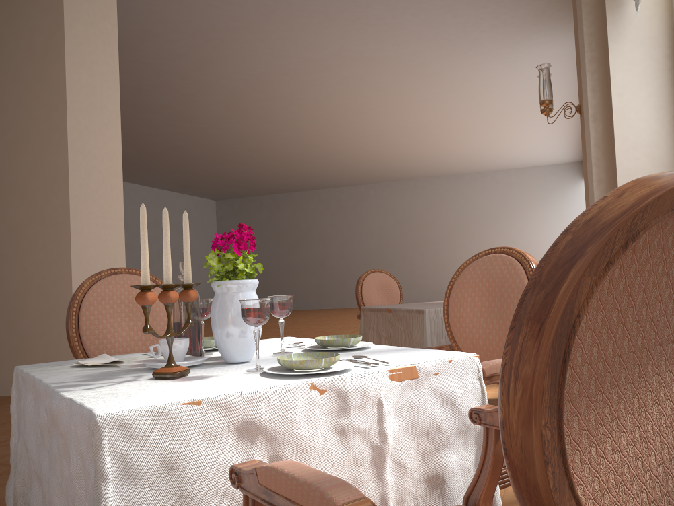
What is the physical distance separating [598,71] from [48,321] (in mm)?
4586

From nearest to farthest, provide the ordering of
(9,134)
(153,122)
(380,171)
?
(9,134)
(153,122)
(380,171)

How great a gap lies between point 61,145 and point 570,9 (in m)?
5.94

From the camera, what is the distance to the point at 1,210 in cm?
522

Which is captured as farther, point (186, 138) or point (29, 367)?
point (186, 138)

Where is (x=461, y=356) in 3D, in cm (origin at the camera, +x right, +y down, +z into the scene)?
(25, 21, 122)

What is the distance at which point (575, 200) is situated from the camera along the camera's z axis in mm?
17225

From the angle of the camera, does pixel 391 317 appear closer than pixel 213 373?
No

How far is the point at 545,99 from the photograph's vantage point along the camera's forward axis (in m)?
4.04

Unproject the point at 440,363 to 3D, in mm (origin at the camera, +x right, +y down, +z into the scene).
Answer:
(205, 218, 1183)

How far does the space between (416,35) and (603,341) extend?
784cm

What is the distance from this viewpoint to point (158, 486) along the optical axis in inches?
33.1

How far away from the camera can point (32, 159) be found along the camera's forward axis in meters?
5.11

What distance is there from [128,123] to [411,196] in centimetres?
999

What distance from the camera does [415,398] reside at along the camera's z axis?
1.14 m

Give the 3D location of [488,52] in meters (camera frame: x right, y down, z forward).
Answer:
(2.15, -2.84, 8.51)

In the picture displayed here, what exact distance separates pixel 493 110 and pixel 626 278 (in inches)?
456

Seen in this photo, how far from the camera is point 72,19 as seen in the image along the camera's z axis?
5.12m

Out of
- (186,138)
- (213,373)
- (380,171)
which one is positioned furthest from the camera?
(380,171)

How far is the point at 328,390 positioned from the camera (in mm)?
1024

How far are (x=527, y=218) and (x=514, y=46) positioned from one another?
10.1 m

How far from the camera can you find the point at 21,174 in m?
5.15

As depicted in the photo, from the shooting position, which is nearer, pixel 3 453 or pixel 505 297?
pixel 505 297
